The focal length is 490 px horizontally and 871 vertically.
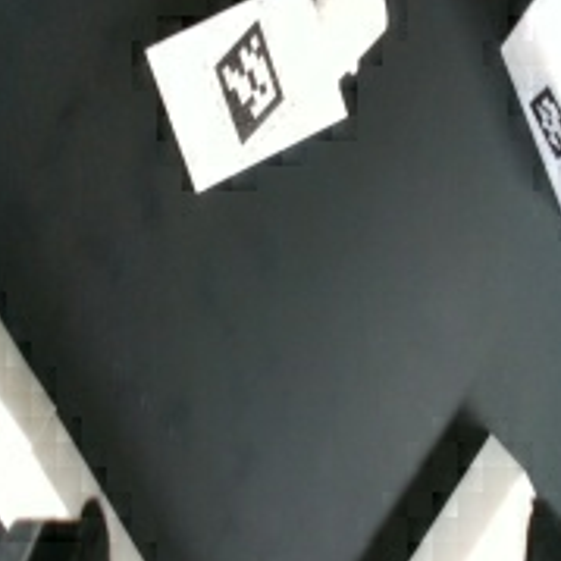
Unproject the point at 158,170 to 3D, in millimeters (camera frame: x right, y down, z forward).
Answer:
(-56, -28, 227)

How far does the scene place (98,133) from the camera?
0.730 feet

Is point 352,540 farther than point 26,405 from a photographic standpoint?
Yes

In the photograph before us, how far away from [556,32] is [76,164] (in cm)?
20.9

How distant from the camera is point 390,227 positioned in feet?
0.792

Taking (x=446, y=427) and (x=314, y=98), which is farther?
(x=446, y=427)

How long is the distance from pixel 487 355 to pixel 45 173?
0.218 m

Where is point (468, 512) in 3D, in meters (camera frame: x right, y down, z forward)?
(0.092, 0.064, 0.242)

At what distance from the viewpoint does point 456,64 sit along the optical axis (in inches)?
9.38

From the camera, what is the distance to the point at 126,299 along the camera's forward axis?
230 mm

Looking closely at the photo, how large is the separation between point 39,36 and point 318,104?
122mm

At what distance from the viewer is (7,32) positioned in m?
0.215

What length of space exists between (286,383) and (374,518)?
0.062 metres

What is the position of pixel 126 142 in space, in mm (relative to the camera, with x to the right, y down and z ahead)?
(-69, -35, 224)

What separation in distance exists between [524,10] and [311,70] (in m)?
0.117

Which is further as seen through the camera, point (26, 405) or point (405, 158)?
point (405, 158)

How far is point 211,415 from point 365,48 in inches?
4.68

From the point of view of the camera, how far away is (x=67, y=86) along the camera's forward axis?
21.9cm

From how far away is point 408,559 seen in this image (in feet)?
0.847

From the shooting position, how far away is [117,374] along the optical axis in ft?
0.761

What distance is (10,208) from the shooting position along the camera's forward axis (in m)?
0.220
